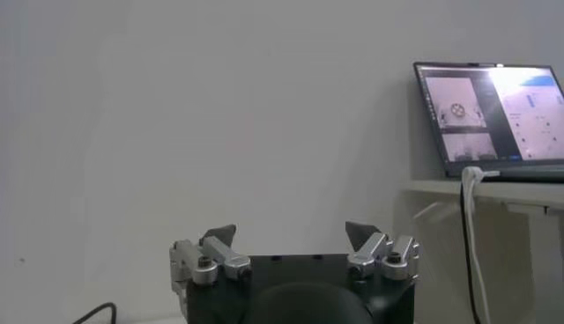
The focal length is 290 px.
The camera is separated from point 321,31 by 60.3 centimeters.
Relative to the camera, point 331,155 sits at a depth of 59.5 centimeters.
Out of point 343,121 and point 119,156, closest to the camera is point 119,156.
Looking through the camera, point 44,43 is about 49.1 centimeters away.
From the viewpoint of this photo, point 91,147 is 50.6 centimeters away.
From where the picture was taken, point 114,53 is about 51.5 centimeters away.
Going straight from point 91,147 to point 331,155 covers 44.2 centimeters.
